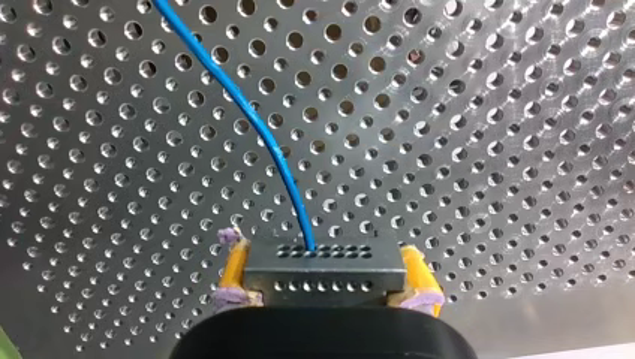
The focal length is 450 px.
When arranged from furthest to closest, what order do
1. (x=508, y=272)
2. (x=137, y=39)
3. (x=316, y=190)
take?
1. (x=508, y=272)
2. (x=316, y=190)
3. (x=137, y=39)

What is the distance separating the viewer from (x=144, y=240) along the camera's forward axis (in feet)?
0.966

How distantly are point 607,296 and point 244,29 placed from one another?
29.6cm

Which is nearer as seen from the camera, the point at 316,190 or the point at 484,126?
the point at 484,126

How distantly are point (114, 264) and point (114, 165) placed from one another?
76 mm

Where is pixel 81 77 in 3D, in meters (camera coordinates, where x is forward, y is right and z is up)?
(0.246, -0.129, 0.062)

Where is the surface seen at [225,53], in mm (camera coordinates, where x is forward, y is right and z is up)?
(240, -50, 74)

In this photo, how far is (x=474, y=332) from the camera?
331 millimetres

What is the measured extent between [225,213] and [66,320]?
15.6 cm

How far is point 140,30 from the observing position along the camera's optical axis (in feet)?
0.769

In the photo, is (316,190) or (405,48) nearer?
(405,48)

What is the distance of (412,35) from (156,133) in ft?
0.494

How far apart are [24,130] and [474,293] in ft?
0.984

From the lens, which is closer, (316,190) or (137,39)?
(137,39)

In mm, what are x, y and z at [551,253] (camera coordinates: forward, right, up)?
(295, 152, -40)

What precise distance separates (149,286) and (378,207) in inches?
6.60

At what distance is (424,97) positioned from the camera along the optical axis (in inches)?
9.71

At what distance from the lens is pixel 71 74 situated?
0.242 m

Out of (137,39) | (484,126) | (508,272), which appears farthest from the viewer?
(508,272)

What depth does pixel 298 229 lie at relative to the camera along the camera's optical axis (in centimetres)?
28.9

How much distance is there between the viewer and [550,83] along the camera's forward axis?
0.795ft

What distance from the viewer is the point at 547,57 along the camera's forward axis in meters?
0.235

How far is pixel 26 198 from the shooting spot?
0.280m
